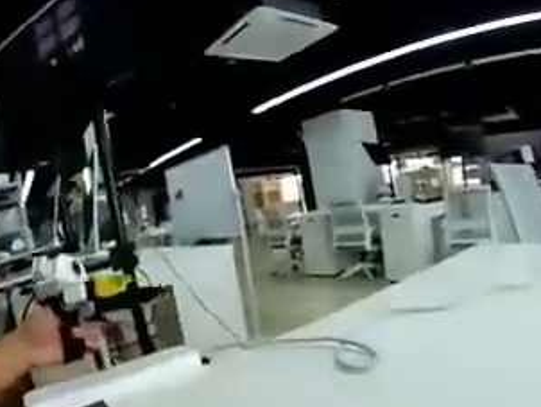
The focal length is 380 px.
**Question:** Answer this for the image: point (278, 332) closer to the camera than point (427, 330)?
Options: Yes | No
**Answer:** No

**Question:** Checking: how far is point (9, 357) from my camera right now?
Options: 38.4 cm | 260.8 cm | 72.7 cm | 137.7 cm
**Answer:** 38.4 cm

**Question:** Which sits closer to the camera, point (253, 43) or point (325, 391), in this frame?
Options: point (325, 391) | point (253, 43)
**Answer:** point (325, 391)

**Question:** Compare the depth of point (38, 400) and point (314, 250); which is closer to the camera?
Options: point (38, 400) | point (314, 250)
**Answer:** point (38, 400)

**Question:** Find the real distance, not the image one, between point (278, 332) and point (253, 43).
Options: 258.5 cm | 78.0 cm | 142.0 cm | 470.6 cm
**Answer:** 258.5 cm

